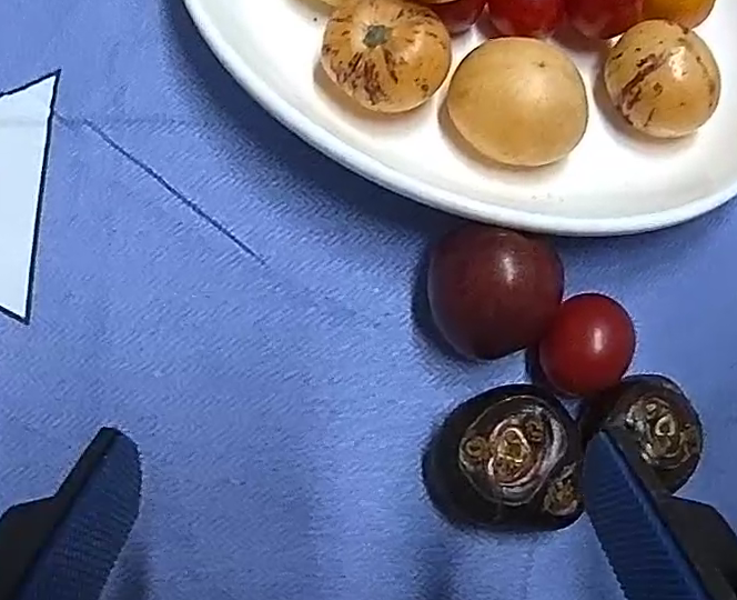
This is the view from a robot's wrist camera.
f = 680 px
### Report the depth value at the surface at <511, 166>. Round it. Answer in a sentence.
The surface at <511, 166> lies at roughly 22 centimetres from the camera.

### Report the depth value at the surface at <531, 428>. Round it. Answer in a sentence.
The surface at <531, 428> lies at roughly 19 centimetres from the camera.

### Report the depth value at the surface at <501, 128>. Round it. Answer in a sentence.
The surface at <501, 128> lies at roughly 20 centimetres from the camera.

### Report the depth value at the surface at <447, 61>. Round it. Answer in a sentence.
The surface at <447, 61> lies at roughly 20 centimetres from the camera.

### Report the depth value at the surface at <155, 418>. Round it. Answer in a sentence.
The surface at <155, 418> lies at roughly 19 centimetres from the camera.

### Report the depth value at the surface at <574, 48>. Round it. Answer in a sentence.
The surface at <574, 48> lies at roughly 24 centimetres from the camera.

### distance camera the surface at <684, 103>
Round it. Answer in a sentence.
The surface at <684, 103> lies at roughly 21 centimetres from the camera.

